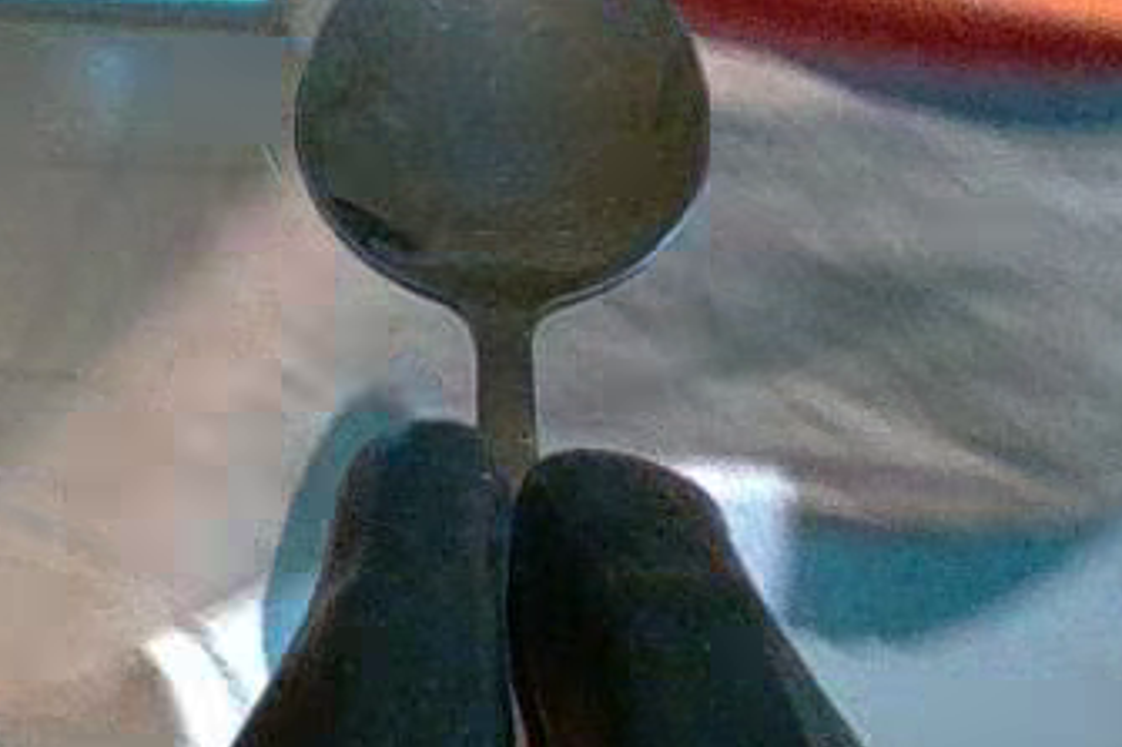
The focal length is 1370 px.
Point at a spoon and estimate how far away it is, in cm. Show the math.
Location: (504, 95)
Edges: (373, 264), (692, 41)
Size in pixels = √((692 − 373)² + (264 − 41)²) = 389 px
True size ≈ 3.9 cm
Depth = focal length × true size / size in pixels = 1370 × 3.9 / 389 = 13.7 cm
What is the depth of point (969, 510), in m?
0.29
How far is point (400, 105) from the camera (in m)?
0.14
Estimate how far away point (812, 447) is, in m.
0.29
